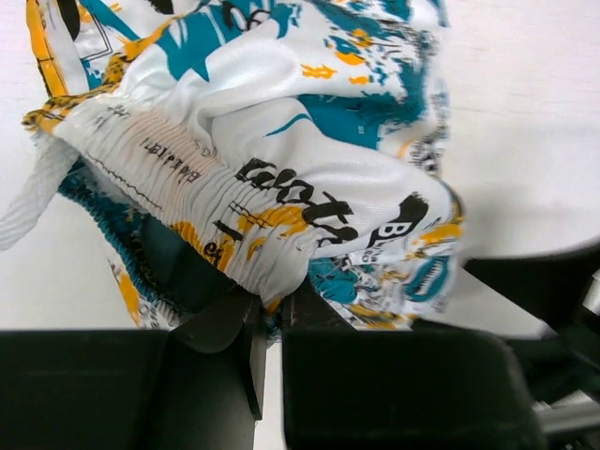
| can see the shorts | yes |
| farther of the surface at <174, 314> and the surface at <66, 310> | the surface at <66, 310> |
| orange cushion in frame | no |
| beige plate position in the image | beige plate not visible |
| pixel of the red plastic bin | not in the image |
| camera depth of the surface at <106, 295> | 12 inches |
